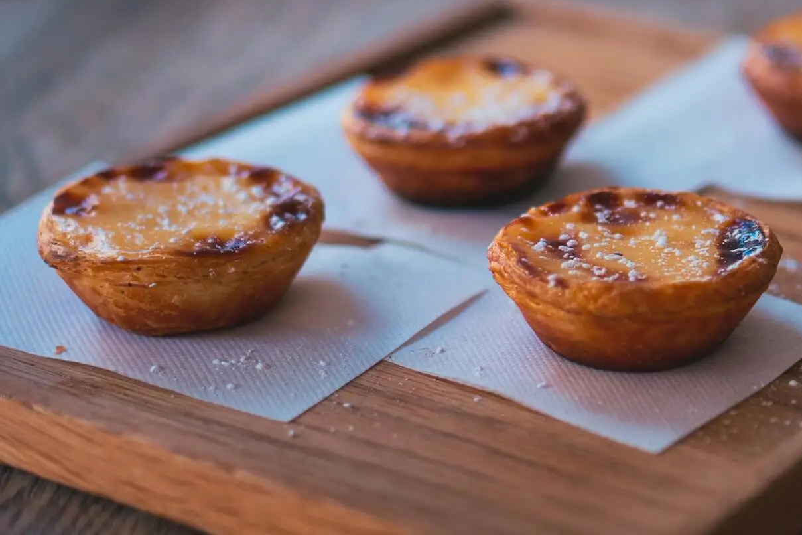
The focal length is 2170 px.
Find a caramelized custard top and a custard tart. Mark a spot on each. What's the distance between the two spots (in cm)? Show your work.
Caramelized custard top: pixel (180, 208), depth ≈ 59.5 cm
Custard tart: pixel (634, 275), depth ≈ 55.5 cm
Gap in the image plane ≈ 12.4 cm
Depth gap = 59.5 − 55.5 = 4.0 cm
Distance = √(gap in the image plane² + depth gap²) = √(12.4² + 4.0²) = 13.0 cm
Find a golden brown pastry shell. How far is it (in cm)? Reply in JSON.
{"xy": [634, 307], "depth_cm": 54.2}
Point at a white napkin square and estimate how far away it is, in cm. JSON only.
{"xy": [615, 393], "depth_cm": 54.7}
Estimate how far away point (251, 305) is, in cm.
57.6
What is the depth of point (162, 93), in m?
0.773
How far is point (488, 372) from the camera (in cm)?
55.7
